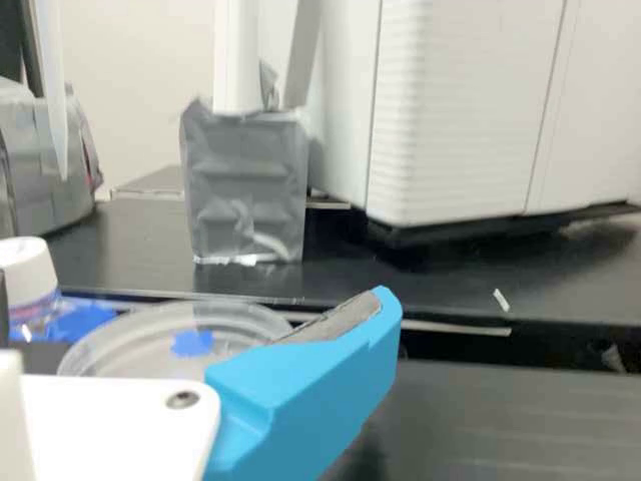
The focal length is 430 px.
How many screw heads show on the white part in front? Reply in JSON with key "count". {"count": 1}
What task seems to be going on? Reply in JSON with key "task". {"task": "unclear, possibly picking up small scraps from a dark surface"}
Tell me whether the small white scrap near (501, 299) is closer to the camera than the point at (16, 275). nope
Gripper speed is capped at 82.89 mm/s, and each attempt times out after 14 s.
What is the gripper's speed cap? 82.89 mm/s
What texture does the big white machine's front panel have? Fine horizontal ribs
